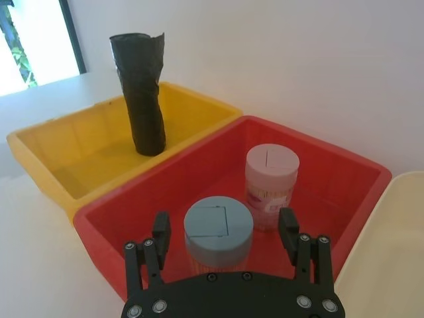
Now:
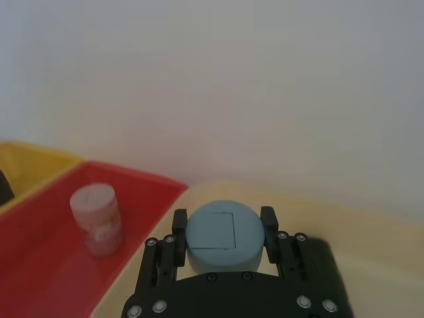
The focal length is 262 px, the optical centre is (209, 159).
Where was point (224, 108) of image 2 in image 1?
out of view
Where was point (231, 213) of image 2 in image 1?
moved
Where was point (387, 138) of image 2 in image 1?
out of view
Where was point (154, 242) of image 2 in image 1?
on the gripper
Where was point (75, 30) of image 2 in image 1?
out of view
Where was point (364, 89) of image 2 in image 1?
out of view
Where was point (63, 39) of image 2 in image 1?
out of view
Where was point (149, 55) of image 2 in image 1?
out of view
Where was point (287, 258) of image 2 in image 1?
on the gripper
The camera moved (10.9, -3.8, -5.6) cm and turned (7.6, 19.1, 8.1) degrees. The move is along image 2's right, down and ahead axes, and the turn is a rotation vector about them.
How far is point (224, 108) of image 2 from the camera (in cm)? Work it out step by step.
In image 1: out of view, so can't triangulate
Depth ≈ 37.0 cm
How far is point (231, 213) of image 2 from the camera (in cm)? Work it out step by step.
In image 1: it moved, so can't triangulate
Depth ≈ 15.7 cm
